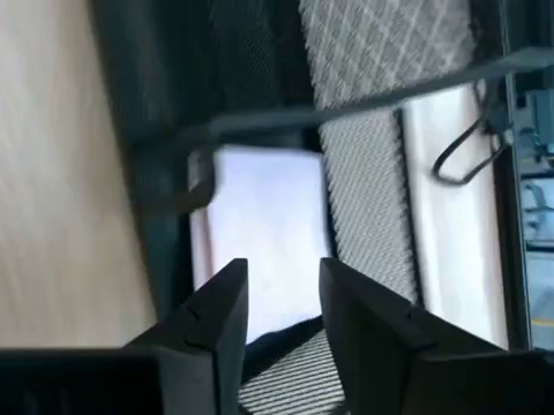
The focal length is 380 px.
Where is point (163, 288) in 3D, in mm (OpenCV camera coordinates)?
(-43, 31, 137)

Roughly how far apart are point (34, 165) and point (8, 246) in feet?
0.08

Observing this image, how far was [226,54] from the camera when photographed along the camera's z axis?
0.15m

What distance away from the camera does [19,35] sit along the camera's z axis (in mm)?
105

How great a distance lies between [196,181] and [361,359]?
0.09 m

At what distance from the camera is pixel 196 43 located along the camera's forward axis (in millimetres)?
144

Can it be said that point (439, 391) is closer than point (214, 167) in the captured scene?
Yes

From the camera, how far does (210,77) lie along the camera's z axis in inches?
5.77

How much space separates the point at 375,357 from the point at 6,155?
4.42 inches

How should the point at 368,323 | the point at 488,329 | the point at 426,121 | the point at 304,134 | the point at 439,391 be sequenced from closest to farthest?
1. the point at 439,391
2. the point at 368,323
3. the point at 304,134
4. the point at 426,121
5. the point at 488,329

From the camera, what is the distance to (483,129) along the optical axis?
0.35 meters

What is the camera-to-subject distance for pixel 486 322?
360mm

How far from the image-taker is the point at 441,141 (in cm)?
31.5

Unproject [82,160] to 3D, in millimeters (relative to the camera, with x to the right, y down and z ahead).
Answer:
(-65, -16, 119)

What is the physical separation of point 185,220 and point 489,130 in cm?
32.7

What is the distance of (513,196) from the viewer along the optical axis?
36.8 cm

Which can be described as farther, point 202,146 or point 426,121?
point 426,121

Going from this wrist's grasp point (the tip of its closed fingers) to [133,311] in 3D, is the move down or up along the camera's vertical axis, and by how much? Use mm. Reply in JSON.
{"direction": "down", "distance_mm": 20}

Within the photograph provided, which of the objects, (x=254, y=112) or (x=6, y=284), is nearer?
(x=6, y=284)

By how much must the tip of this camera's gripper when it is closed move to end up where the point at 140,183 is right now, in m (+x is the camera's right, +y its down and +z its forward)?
(-0.050, -0.027, 0.019)

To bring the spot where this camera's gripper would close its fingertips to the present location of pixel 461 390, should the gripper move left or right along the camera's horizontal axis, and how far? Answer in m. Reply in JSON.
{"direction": "right", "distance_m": 0.021}

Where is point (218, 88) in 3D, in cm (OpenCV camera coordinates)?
(-2.4, -4.8, 14.9)

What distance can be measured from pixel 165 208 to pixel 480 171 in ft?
1.04

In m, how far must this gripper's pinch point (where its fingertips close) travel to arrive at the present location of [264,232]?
0.06

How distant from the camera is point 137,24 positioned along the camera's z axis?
0.13 meters

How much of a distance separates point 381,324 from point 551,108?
2833mm

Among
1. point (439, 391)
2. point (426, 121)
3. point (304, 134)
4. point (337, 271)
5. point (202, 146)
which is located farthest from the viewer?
point (426, 121)
